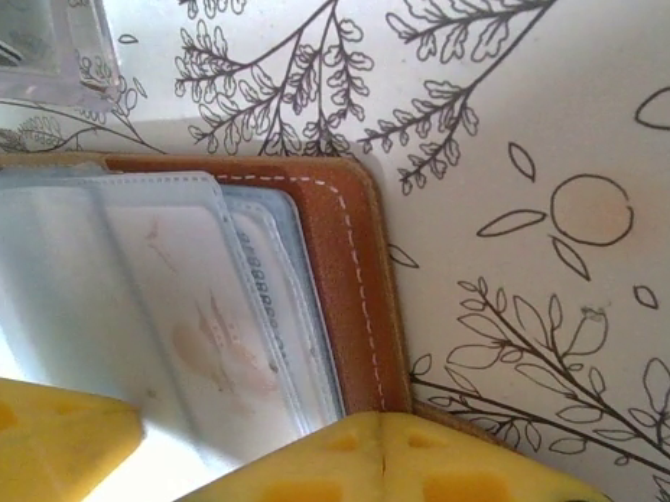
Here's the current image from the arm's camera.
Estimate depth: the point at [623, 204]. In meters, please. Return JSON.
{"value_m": 0.059}
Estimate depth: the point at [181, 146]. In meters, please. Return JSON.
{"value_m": 0.099}
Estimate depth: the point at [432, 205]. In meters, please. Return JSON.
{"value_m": 0.074}
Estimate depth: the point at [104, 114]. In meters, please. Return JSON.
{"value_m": 0.108}
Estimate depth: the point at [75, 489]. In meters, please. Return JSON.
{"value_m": 0.128}
